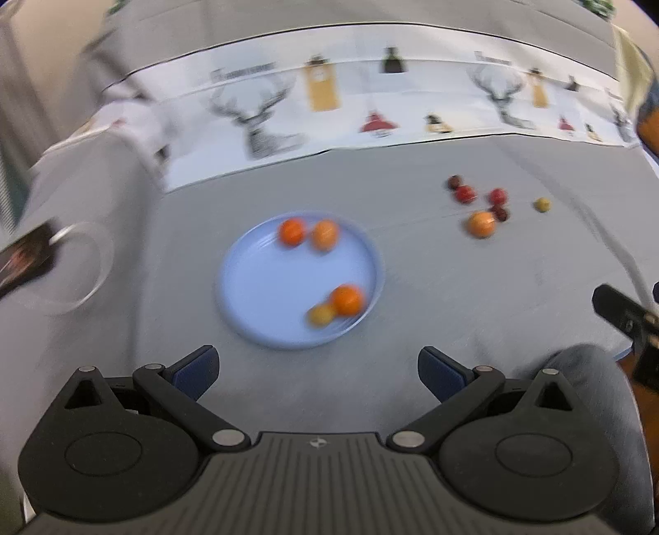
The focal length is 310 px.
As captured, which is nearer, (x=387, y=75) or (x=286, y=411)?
(x=286, y=411)

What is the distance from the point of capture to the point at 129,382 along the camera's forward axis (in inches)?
3.31

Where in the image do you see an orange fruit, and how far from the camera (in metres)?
(481,224), 0.400 metres

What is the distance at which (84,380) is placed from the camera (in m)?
0.073

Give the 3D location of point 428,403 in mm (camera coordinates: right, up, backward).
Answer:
(115, -138, -293)

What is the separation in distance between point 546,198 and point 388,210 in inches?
12.89

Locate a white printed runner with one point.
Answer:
(371, 98)

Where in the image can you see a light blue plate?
[264,296]

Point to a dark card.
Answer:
(25,259)

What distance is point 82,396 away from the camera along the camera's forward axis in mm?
70

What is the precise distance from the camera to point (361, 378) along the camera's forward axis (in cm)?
31.8

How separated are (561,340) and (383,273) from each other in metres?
0.268

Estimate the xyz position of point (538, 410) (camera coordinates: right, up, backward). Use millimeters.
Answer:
(58, -36, -60)

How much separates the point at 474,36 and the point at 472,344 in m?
0.715

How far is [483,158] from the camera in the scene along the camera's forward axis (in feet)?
1.726

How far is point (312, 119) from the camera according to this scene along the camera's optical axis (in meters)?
0.588

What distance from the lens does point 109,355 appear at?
279mm

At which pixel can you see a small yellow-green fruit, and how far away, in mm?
(543,204), 431 mm

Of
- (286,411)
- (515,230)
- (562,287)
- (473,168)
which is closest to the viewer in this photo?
(286,411)

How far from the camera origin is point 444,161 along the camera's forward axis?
1.723 feet

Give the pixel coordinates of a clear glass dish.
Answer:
(78, 267)

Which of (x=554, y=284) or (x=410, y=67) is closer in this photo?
(x=554, y=284)

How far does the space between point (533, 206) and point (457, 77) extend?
14.77 inches
